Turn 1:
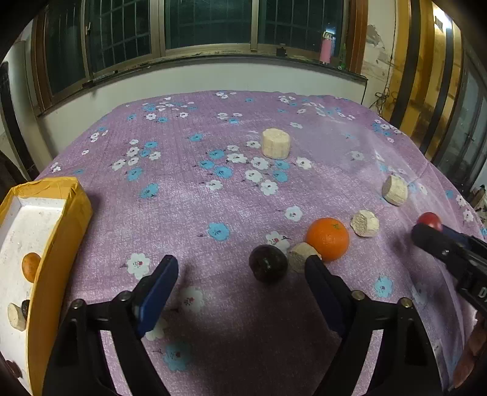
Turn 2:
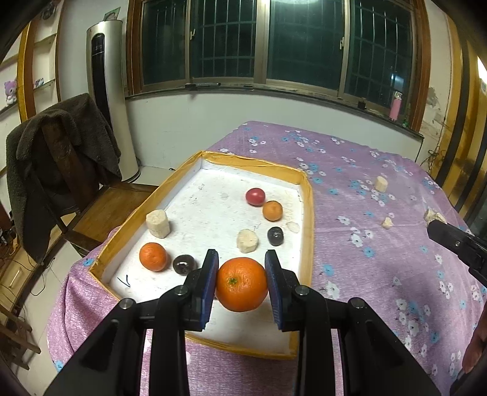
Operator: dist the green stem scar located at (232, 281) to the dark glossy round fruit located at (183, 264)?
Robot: ~11.7 centimeters
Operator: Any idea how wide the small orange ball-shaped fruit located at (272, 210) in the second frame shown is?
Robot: ~3.1 centimeters
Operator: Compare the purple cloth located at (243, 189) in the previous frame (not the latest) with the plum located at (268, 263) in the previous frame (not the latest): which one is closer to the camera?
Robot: the plum
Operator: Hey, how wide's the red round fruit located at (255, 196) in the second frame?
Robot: ~3.2 centimeters
